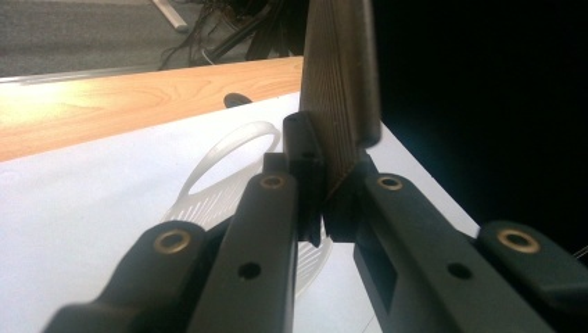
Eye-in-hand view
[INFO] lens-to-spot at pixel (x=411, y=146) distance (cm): 61.9
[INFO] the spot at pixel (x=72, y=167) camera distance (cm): 25.9
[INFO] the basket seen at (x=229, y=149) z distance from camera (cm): 17.3
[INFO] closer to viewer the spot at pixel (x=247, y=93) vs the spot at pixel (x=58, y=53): spot at pixel (x=247, y=93)
